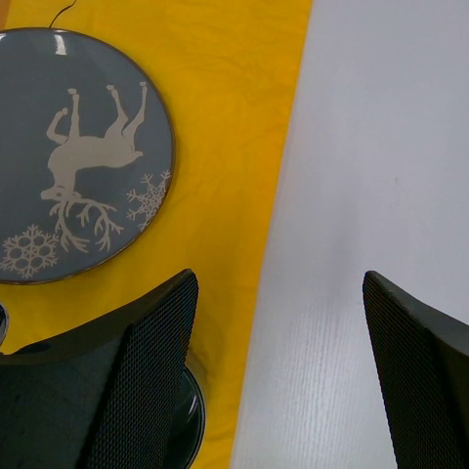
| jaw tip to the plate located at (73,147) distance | 10.2 in |
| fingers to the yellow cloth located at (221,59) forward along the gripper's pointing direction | 10.5 in |
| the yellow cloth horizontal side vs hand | left |
